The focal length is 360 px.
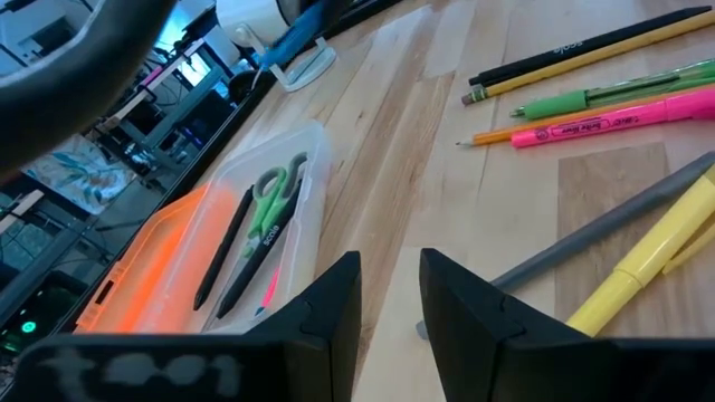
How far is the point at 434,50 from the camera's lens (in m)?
0.391

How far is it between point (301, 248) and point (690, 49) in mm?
257

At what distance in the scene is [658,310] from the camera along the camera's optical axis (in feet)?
0.432

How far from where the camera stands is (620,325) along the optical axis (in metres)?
0.135

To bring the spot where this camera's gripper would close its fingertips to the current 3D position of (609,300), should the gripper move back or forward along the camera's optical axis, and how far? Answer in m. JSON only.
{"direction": "forward", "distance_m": 0.025}

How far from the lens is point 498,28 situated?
0.345 metres

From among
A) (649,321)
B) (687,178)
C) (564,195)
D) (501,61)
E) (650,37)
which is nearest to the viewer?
(649,321)

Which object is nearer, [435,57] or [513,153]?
[513,153]

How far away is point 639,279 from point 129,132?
3.878 m

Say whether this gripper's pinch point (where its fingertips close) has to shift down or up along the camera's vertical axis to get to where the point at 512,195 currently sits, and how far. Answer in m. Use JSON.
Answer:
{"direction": "up", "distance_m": 0.024}

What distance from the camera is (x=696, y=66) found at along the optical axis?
7.22 inches

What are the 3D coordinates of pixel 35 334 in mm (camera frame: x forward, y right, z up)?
(2117, -1920, -768)

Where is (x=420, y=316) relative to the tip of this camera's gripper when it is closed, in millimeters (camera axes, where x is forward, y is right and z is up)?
(75, 21, -38)

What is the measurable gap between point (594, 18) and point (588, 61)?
0.204 ft

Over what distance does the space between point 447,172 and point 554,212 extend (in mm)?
80

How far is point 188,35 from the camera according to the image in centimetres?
351.7

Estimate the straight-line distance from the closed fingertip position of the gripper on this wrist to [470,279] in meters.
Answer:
0.030

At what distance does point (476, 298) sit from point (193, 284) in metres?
0.288

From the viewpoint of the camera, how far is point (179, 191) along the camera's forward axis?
1.743 feet

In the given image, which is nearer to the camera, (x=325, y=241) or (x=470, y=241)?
(x=470, y=241)

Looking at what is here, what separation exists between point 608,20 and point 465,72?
0.356 feet

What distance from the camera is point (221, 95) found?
344.3cm

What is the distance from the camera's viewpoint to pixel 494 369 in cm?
6.2

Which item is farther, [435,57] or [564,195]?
[435,57]

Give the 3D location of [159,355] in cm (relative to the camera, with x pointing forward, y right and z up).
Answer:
(3.5, -1.9, -1.5)

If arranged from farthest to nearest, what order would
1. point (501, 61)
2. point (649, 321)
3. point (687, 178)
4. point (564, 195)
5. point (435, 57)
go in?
point (435, 57) → point (501, 61) → point (564, 195) → point (687, 178) → point (649, 321)

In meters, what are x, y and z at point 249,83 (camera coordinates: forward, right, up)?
(0.686, -0.210, 0.231)
